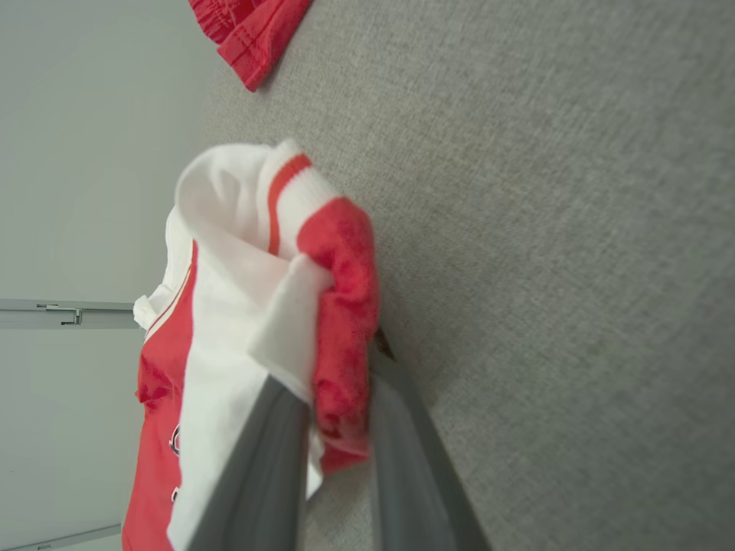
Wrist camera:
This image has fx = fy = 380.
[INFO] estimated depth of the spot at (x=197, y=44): 52.5 cm
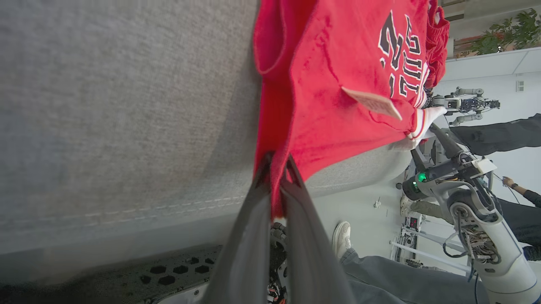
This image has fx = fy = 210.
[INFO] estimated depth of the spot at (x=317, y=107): 13.3 cm
